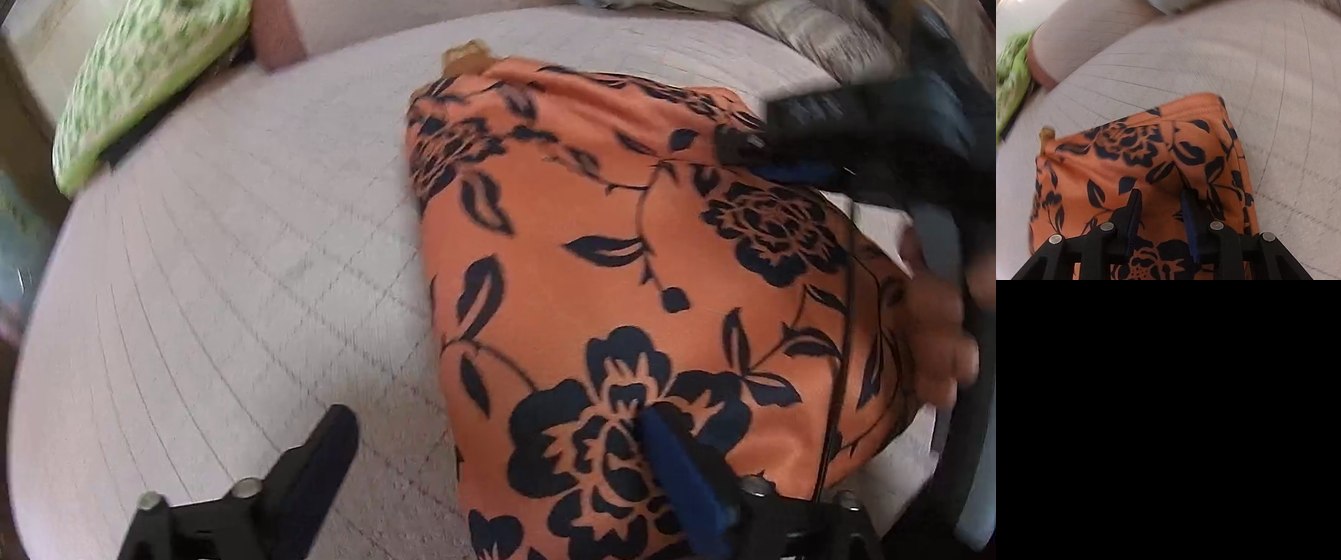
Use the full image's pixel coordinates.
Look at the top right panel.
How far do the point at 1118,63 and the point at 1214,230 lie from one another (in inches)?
13.16

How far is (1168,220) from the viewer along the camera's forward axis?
0.104m

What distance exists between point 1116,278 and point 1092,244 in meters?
0.059

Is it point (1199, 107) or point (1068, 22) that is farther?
point (1068, 22)

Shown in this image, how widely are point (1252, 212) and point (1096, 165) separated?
0.127m

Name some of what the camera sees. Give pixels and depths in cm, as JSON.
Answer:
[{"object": "garment", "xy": [1129, 162], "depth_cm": 13.0}]

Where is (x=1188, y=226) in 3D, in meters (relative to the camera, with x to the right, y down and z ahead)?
(0.011, 0.045, 0.083)

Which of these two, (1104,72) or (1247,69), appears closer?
(1247,69)

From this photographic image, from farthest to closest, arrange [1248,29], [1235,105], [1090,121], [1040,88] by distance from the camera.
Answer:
[1040,88] → [1090,121] → [1248,29] → [1235,105]

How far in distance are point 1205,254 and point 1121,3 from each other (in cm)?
51.5

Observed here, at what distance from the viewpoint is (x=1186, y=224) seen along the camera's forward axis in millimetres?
87

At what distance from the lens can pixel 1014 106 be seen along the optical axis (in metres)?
0.465

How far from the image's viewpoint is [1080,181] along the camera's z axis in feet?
0.496

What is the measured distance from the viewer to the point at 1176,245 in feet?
0.300

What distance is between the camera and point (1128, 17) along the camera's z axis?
0.379m

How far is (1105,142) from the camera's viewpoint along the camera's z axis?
145 mm

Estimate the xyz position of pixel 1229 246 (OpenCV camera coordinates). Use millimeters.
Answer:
(27, 44, 61)

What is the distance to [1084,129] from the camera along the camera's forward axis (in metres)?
0.262
